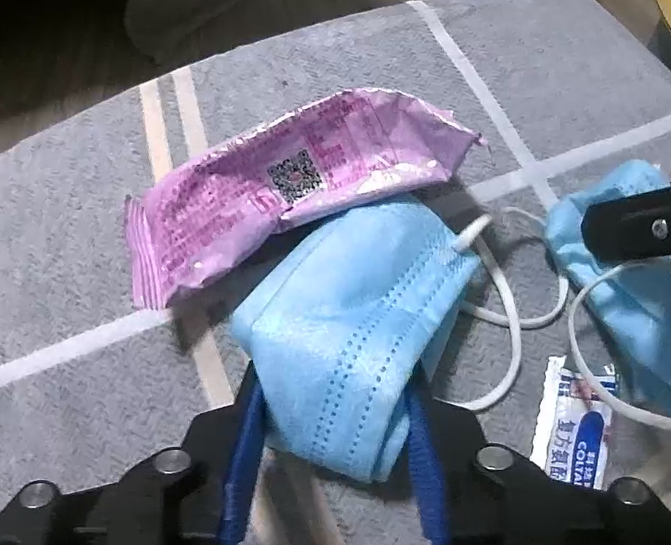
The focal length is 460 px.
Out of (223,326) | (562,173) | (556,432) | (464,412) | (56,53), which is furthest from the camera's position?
(56,53)

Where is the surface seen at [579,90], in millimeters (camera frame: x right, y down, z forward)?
(112, -83, 180)

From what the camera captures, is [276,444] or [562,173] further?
[562,173]

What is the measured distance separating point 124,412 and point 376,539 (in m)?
0.086

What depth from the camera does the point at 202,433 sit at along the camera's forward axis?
90 mm

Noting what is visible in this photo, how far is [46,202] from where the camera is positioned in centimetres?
15.7

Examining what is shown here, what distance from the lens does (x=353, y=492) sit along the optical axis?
12.5 cm

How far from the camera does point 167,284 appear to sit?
0.130 meters

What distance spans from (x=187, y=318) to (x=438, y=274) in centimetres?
7.9

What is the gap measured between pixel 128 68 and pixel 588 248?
55.8cm

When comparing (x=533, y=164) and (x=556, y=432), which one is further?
(x=533, y=164)

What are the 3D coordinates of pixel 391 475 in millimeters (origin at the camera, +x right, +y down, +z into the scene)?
(16, 60, 127)

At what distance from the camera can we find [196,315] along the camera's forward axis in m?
0.143

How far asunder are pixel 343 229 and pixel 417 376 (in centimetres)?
4.5

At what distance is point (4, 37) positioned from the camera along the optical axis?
541 mm

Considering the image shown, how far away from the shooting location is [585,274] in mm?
131

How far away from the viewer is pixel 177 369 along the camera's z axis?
137 millimetres

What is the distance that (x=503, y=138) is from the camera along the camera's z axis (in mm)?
170

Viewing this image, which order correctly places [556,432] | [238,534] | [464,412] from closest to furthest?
[238,534]
[464,412]
[556,432]

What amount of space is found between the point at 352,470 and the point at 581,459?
70mm

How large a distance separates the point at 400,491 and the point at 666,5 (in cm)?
27.9

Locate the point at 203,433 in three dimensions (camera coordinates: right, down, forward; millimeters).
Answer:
(-27, 34, 90)

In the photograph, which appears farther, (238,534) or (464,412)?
(464,412)
